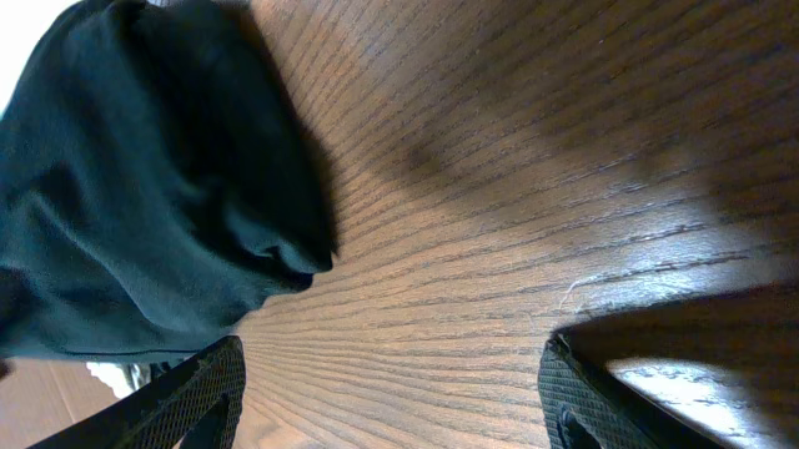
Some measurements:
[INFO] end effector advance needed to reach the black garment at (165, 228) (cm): 5.5
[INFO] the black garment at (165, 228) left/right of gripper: left
